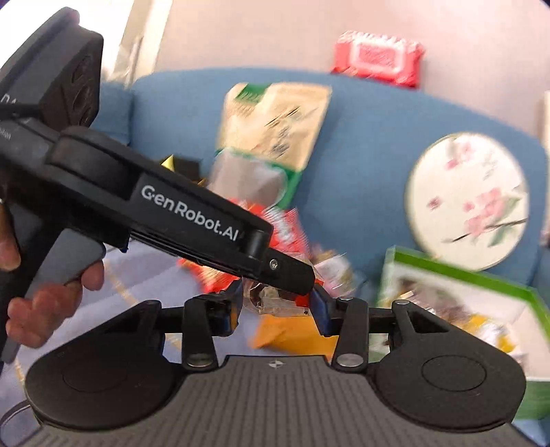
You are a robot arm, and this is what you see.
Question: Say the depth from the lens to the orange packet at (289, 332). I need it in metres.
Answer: 0.231m

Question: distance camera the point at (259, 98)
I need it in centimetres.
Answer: 40.9cm

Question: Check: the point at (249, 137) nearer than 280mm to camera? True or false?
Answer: False

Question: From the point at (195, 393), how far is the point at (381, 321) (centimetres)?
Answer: 6.9cm

